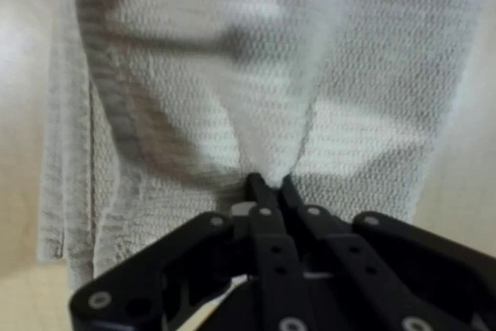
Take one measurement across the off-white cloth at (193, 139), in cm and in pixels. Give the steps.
Actual size ≈ 18.0 cm
Endpoints: (45, 139), (435, 139)
Size in pixels = 435 - 45 = 390 px
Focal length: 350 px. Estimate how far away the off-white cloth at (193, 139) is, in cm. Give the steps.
Depth = focal length · actual size / size in pixels = 350 · 18.0 / 390 = 16.2 cm
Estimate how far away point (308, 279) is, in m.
0.096
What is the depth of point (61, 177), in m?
0.160
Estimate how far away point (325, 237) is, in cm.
10.5
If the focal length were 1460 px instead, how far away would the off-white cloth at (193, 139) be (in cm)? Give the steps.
Depth = focal length · actual size / size in pixels = 1460 · 18.0 / 390 = 67.4 cm
